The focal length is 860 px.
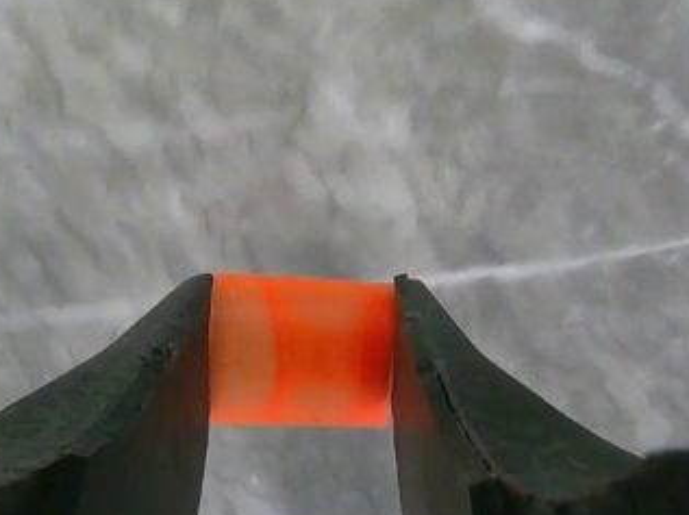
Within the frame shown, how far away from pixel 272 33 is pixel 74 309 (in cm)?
7.6

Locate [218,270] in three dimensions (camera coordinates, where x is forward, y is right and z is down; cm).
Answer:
(19.7, -2.9, 0.3)

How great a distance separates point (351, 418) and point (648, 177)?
110 mm

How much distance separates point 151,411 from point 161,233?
99 mm

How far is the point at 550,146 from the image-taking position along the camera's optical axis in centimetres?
20.4

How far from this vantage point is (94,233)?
7.41 inches

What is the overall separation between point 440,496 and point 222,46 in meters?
0.126

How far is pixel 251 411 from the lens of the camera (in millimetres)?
142

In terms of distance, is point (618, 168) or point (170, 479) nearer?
point (170, 479)

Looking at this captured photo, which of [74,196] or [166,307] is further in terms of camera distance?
[74,196]

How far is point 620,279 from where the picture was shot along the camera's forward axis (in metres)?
0.220

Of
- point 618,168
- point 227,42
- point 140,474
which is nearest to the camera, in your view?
point 140,474

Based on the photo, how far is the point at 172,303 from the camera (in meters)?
0.128

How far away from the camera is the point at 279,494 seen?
22.0 centimetres

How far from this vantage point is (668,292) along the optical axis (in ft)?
0.736

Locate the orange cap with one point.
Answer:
(298,350)

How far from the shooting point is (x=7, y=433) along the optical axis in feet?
0.264

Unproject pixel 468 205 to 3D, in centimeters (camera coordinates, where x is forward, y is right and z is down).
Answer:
(20.4, 2.9, -1.3)
